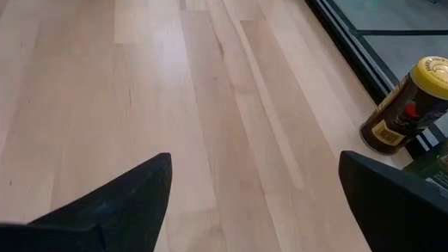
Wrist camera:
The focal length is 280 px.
jaw tip to the yellow-capped spice jar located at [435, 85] distance (mm)	232
